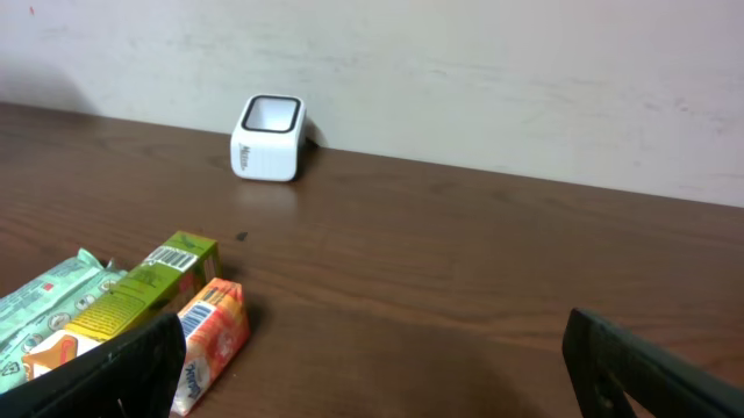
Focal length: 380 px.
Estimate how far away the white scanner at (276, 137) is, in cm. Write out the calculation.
True size: about 9.0 cm
Endpoints: (232, 134), (303, 140)
Size in pixels = sqrt((303 - 232)^2 + (140 - 134)^2) = 71 px
Distance = focal length * true size / size in pixels = 380 * 9.0 / 71 = 48.2 cm
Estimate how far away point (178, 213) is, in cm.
42.8
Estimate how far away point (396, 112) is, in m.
0.58
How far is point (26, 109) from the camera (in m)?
0.68
